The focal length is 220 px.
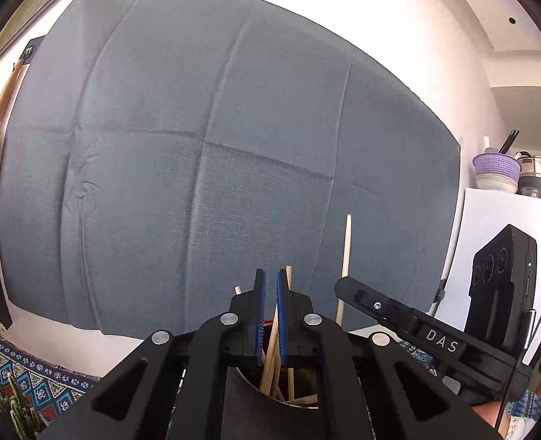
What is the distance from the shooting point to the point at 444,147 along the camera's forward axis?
1.624 feet

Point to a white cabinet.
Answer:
(477,218)

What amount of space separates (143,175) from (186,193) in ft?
0.205

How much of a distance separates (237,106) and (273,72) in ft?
0.279

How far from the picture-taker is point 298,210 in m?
0.327

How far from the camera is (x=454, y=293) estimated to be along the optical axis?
1.865 ft

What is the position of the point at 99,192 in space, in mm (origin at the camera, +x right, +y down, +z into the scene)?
(-221, -36, 221)

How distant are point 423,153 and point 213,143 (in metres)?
0.500

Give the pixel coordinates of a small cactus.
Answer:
(17, 407)

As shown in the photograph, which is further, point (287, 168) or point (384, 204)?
point (384, 204)

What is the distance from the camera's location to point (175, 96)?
0.238m

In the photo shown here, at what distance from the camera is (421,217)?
471 millimetres

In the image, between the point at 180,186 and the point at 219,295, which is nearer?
the point at 180,186

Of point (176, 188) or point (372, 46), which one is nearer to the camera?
point (176, 188)

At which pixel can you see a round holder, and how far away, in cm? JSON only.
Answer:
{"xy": [243, 400], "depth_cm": 9.6}

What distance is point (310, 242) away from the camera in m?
0.344

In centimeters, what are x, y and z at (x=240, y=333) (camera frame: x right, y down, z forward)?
(-1.2, 4.3, 7.6)

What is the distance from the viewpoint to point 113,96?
0.670 feet

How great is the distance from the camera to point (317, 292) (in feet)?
1.206

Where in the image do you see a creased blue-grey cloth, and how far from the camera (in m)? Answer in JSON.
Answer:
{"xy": [214, 160], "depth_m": 0.271}

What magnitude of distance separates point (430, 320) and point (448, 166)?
0.681 metres
